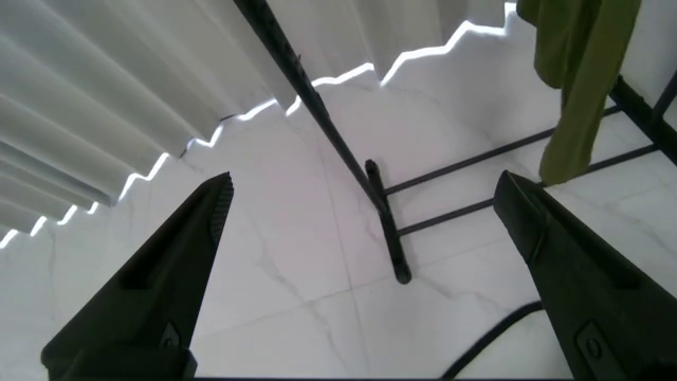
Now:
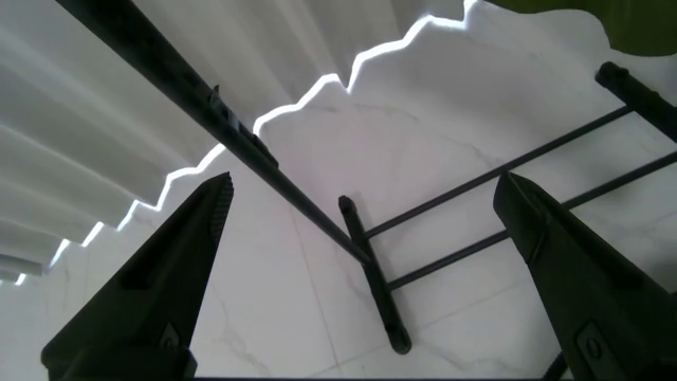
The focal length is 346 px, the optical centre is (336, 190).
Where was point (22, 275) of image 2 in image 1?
[95, 204]
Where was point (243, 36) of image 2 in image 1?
[301, 18]
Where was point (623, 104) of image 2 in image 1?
[614, 104]
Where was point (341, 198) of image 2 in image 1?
[367, 161]
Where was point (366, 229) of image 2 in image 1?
[385, 187]
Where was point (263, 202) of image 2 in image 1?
[302, 160]
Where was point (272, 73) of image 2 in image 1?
[320, 52]
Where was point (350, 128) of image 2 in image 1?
[381, 105]
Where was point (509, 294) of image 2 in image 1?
[495, 246]
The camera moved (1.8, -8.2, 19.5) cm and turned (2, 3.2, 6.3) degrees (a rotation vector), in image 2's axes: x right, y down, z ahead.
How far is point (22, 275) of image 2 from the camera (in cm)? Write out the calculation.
Match in image 1: (95, 204)
Lens distortion: small
With the camera's turn undone = (95, 204) rotated by (-2, -3.2, -6.3) degrees = (68, 246)
Disparity in x = 68 - 22 = 46 px
Pixels from centre = 68 - 336 = -268 px
Depth = (focal length * move right - pixels from centre * move ahead) / disparity = (346 * 1.8 - (-268) * 19.5) / 46 = (622.8 - (-5226)) / 46 = 5848.8 / 46 = 127.1 cm
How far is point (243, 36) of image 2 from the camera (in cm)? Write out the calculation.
Match in image 1: (301, 18)
Lens distortion: small
With the camera's turn undone = (301, 18) rotated by (-2, -3.2, -6.3) degrees = (264, 37)
Disparity in x = 264 - 243 = 21 px
Pixels from centre = 264 - 336 = -72 px
Depth = (focal length * move right - pixels from centre * move ahead) / disparity = (346 * 1.8 - (-72) * 19.5) / 21 = (622.8 - (-1404)) / 21 = 2026.8 / 21 = 96.5 cm
